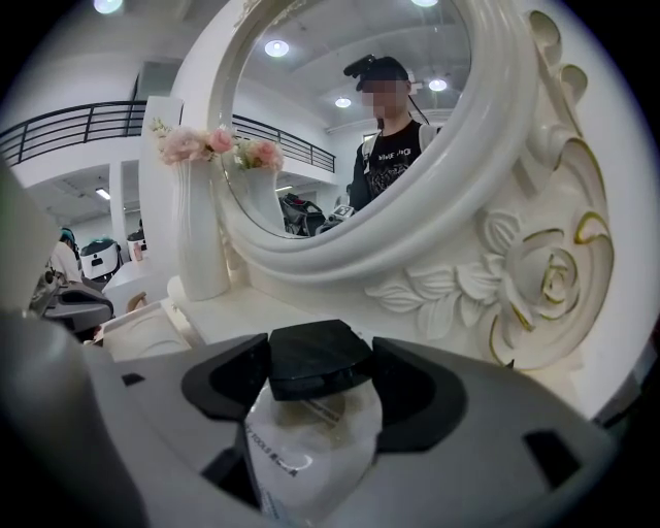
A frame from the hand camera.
* **lens-to-point at 439,298 distance:** 0.102 m
* **lens-to-point at 215,338 distance:** 0.156 m
* **lens-to-point at 226,138 distance:** 0.177 m
* **lens-to-point at 355,275 distance:** 0.131 m
* **lens-to-point at 349,220 distance:** 0.124 m
* **lens-to-point at 427,294 distance:** 0.108 m
